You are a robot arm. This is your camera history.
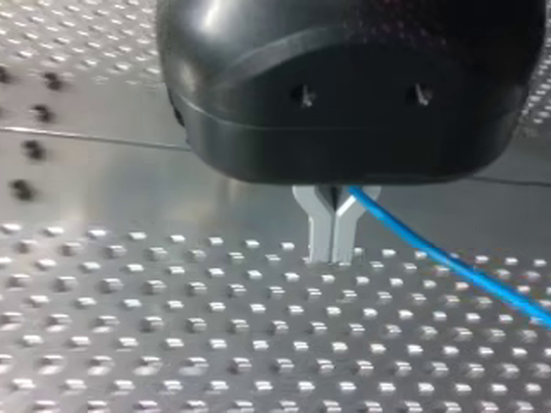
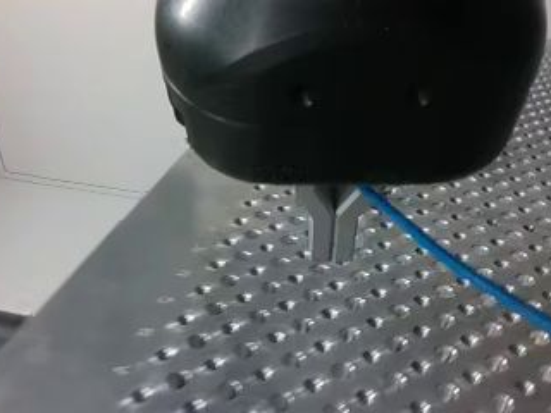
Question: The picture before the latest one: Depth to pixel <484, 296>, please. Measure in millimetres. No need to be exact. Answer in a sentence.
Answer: It's 293 millimeters away.

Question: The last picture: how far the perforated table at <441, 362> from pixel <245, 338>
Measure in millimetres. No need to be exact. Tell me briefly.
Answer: Around 80 millimeters.

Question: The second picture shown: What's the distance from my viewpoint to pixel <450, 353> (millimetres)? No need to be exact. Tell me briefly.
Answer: Around 212 millimeters.

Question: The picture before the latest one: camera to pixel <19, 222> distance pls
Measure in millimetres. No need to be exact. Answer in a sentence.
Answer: The depth is 267 millimeters.

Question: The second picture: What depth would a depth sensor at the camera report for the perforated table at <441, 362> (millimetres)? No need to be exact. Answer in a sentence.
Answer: The depth is 208 millimeters.

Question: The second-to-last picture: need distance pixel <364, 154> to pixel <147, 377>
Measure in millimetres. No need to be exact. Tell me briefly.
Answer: Approximately 180 millimeters.

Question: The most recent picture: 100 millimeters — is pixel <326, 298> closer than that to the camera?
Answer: no

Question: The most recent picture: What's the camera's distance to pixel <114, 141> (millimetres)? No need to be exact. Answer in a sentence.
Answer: The camera is 1484 millimeters from pixel <114, 141>.

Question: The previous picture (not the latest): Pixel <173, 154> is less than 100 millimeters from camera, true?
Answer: no

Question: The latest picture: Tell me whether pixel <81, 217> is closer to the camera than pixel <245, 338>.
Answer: no

